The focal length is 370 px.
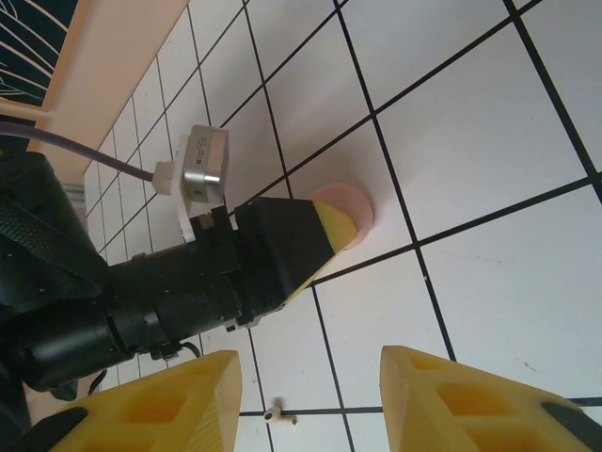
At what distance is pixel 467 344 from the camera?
21.8 centimetres

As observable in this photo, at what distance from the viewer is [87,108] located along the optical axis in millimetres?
625

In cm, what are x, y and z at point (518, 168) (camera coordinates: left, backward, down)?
(-11.9, -20.1, -3.4)

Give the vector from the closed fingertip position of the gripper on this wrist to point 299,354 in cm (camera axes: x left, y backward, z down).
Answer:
(0.3, -22.6, 7.3)

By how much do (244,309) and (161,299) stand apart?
4.2cm

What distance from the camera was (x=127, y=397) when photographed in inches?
2.67

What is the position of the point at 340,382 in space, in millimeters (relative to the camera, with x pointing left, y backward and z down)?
(-31, -285, 118)

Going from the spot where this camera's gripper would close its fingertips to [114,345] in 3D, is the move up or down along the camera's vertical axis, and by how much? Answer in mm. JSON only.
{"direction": "down", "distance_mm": 22}

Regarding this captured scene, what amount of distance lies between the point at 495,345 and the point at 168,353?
0.597ft

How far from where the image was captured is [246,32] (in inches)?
15.16

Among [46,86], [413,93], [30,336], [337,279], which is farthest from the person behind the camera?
[46,86]

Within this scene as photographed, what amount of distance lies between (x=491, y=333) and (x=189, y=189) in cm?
19.6

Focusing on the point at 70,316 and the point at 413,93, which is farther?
the point at 413,93

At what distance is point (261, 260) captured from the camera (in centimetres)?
20.3

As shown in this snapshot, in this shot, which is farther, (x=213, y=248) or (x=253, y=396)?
(x=253, y=396)

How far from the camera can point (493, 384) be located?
6.8cm

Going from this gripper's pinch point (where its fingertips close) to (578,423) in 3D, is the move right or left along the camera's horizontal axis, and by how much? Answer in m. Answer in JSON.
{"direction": "right", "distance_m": 0.040}

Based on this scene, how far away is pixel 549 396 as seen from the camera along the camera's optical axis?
6.3 centimetres

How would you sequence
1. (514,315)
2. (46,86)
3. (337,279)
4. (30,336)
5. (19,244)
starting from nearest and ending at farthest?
(19,244) → (30,336) → (514,315) → (337,279) → (46,86)

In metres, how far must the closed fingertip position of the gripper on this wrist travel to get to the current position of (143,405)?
0.040

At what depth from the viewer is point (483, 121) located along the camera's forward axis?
0.215 m

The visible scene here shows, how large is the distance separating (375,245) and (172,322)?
14.6 cm

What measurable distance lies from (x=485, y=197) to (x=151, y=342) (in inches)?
7.87

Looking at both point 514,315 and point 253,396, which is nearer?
point 514,315

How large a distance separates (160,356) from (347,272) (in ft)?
0.470

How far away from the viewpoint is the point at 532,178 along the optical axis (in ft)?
0.644

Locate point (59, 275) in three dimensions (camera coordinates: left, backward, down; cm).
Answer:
(10.8, -16.5, 2.0)
